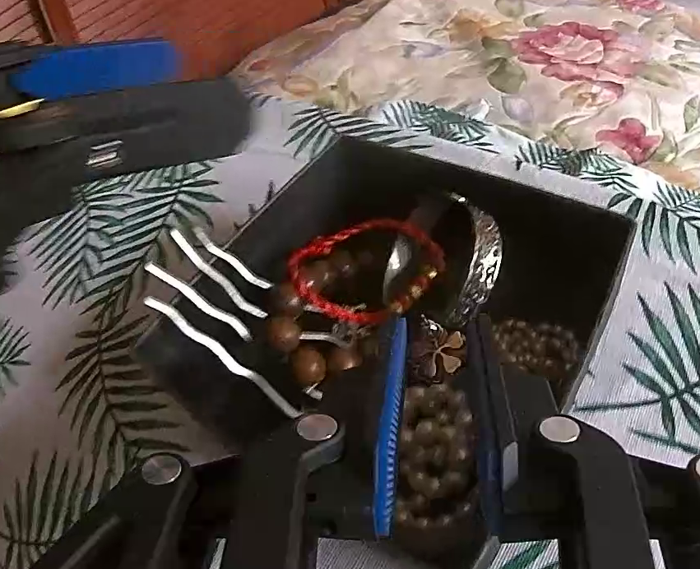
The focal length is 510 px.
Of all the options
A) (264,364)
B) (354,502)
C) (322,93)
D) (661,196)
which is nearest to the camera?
(354,502)

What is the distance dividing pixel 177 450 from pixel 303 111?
0.775 ft

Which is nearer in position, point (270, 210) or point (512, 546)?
point (512, 546)

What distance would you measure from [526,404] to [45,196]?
93mm

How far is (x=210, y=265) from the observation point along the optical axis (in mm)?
179

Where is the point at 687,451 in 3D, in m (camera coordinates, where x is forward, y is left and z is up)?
(0.146, -0.116, -0.066)

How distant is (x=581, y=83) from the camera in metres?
0.750

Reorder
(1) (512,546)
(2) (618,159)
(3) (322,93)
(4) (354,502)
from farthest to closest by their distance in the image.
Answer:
(3) (322,93) → (2) (618,159) → (1) (512,546) → (4) (354,502)

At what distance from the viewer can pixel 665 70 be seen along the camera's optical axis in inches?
29.29

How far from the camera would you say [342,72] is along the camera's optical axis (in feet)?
2.762

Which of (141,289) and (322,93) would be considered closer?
(141,289)

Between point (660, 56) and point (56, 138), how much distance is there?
1.036m

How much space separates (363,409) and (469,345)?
0.031 meters

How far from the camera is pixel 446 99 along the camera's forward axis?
788mm

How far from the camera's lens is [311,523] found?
70mm

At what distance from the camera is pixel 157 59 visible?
0.517 ft

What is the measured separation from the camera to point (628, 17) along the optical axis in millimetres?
883

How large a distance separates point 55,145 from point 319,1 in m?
1.285

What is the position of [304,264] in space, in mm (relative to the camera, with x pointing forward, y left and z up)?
(204, 18, 8)

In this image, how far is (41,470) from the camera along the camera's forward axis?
0.671 ft

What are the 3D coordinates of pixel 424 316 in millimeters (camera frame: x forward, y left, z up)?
(196, -29, -13)

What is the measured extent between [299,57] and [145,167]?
2.905 ft

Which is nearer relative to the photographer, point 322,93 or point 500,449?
point 500,449
